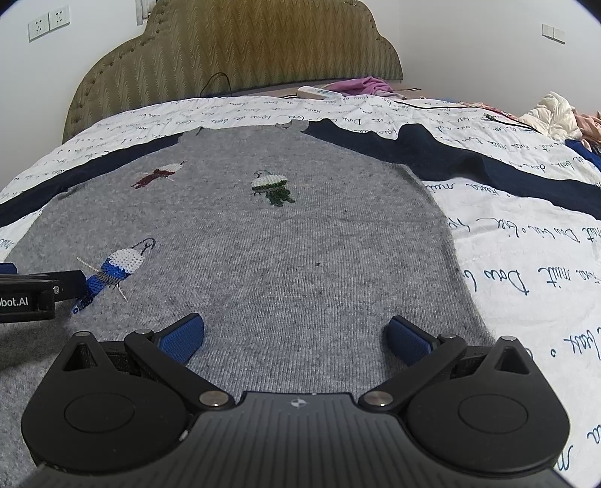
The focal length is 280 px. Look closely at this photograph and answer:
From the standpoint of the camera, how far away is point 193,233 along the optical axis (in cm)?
19.9

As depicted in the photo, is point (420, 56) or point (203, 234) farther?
point (420, 56)

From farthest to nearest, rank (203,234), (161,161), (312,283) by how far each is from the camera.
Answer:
1. (161,161)
2. (203,234)
3. (312,283)

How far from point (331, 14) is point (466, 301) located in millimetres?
1600

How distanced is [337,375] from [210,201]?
0.598 ft

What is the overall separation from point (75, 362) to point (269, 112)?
531 millimetres

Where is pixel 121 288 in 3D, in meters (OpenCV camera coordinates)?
(-0.118, 0.024, 0.159)

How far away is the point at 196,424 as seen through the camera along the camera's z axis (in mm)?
46

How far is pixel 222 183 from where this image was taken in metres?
0.266

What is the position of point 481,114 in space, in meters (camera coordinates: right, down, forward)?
(0.413, -0.312, 0.475)

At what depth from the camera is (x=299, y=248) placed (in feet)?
0.597

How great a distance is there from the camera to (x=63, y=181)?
0.865 feet

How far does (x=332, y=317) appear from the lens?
0.145 metres

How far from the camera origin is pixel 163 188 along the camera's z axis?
26.3 centimetres

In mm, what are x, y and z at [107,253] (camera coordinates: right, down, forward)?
(-148, 1, 181)

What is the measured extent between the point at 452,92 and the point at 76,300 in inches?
83.21

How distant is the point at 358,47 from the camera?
1.313 m

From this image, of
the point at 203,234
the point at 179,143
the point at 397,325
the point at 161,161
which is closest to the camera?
the point at 397,325

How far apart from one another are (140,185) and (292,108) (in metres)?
0.368

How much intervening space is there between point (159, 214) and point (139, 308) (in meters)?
0.100

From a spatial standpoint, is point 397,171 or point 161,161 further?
point 161,161

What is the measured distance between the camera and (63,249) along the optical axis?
0.605 ft

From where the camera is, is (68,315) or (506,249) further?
(506,249)
